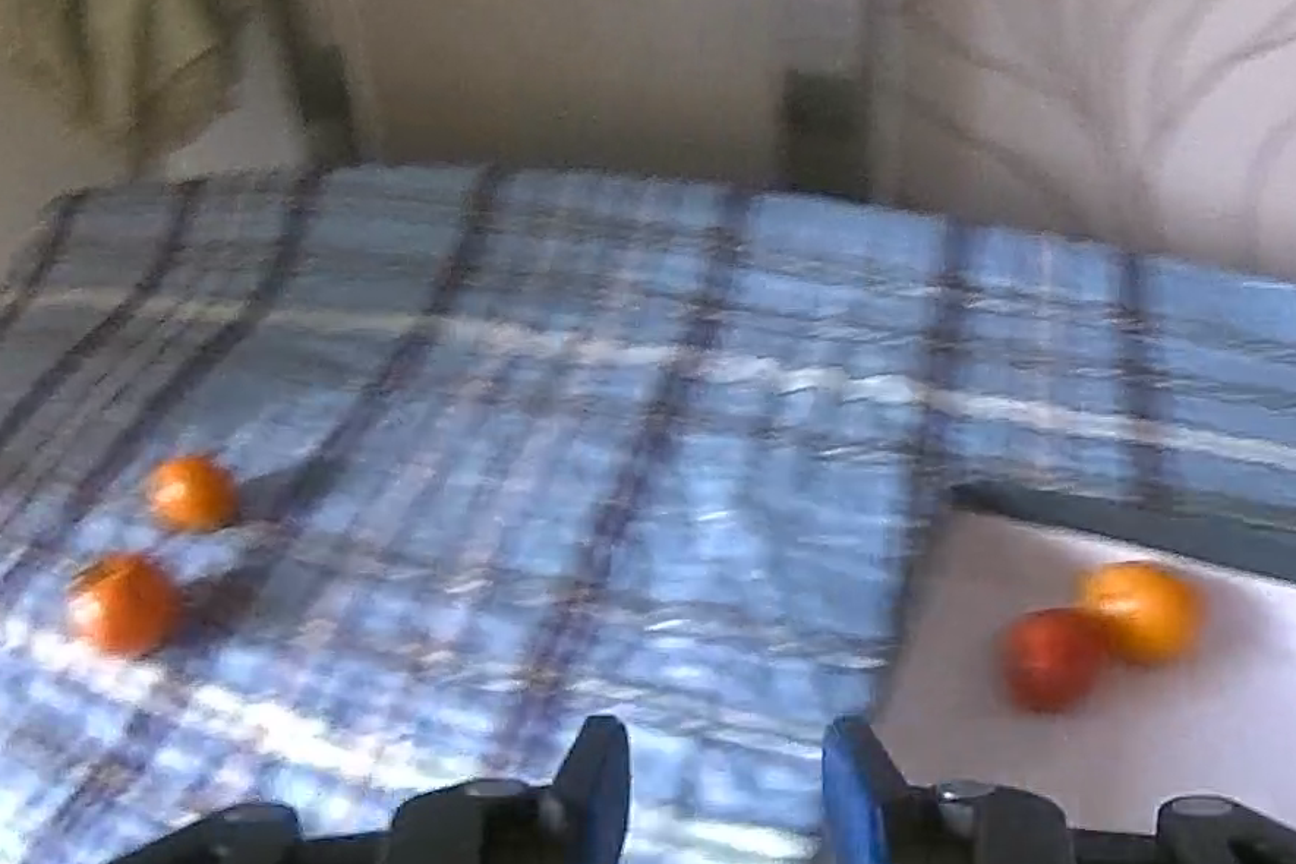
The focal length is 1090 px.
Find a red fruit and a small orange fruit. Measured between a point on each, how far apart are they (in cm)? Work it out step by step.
Red fruit: at (1050, 658), depth ≈ 29.6 cm
Small orange fruit: at (188, 492), depth ≈ 37.4 cm
Difference across the image ≈ 29.7 cm
Depth difference = 37.4 − 29.6 = 7.8 cm
Straight-line distance = √(difference across the image² + depth difference²) = √(29.7² + 7.8²) = 30.7 cm
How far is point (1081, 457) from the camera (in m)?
0.406
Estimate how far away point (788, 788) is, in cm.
29.7
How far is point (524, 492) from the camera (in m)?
0.399
